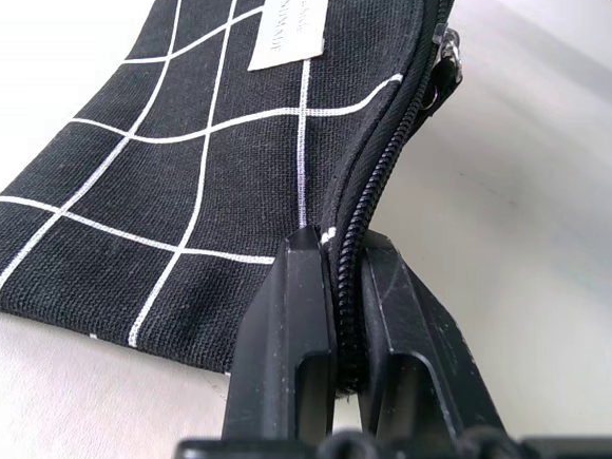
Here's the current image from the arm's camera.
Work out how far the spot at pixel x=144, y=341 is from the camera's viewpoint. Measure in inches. 4.0 inches
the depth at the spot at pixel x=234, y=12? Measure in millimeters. 155 millimeters
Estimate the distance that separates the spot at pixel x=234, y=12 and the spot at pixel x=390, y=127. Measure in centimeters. 10.2 centimeters
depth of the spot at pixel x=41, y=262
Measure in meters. 0.107 meters
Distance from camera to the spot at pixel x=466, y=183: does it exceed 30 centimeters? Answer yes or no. no
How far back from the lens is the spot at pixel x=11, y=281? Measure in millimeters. 104 millimeters
